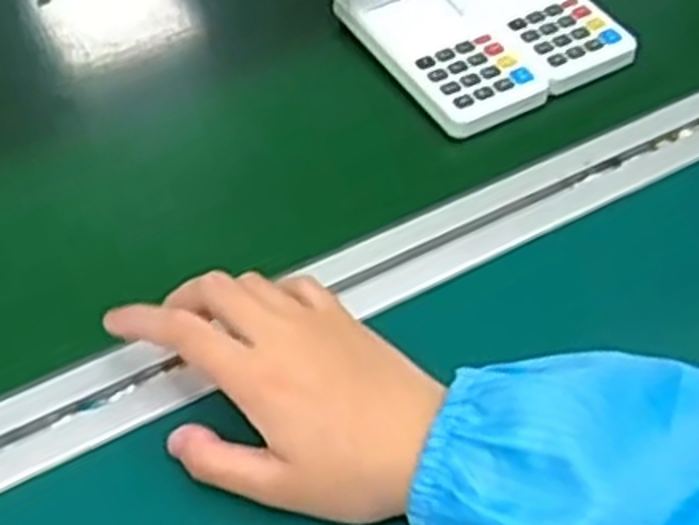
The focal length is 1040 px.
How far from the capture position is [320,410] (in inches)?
16.40

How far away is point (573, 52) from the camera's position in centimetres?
60.7

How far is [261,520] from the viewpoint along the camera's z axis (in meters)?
0.42

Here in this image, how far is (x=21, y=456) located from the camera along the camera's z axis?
449 mm

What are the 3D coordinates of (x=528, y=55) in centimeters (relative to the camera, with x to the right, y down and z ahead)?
(10.6, -12.3, 60.4)

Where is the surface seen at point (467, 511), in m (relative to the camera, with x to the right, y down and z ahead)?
(0.043, 0.090, 0.391)

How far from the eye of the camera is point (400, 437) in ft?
1.34

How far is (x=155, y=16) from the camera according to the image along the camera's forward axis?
239.4cm

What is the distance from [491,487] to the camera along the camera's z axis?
15.41 inches

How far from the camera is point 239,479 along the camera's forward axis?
428mm

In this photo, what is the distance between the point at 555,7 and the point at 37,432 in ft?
1.27

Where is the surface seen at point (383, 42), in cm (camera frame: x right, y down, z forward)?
(2.0, -13.1, 60.6)

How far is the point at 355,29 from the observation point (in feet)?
2.04
